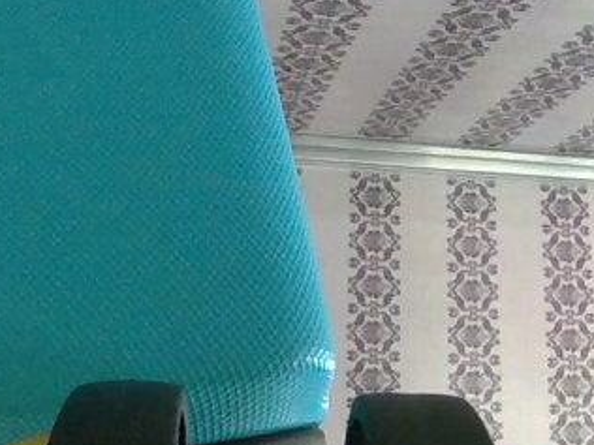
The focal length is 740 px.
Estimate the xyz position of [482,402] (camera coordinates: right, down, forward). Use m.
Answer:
(0.238, 0.232, 0.968)

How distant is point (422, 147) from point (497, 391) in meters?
0.33

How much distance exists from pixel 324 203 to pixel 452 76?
0.888ft

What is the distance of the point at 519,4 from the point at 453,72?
0.14m

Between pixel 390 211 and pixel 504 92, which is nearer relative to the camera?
pixel 504 92

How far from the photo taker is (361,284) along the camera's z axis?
3.183ft

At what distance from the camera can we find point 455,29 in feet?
2.23

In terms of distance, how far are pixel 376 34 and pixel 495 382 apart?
0.51 meters

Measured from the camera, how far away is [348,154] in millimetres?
976

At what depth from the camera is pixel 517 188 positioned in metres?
1.03

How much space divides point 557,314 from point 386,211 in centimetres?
26.9

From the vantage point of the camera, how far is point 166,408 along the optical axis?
0.249 feet

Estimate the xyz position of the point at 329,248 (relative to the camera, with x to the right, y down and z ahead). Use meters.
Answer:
(0.042, 0.034, 0.972)

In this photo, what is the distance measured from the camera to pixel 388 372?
0.95 m

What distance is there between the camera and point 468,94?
832mm

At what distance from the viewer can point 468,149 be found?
39.58 inches

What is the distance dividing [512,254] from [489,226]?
0.05 metres

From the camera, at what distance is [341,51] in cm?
72.8

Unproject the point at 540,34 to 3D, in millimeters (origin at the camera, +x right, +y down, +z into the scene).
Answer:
(225, -174, 688)
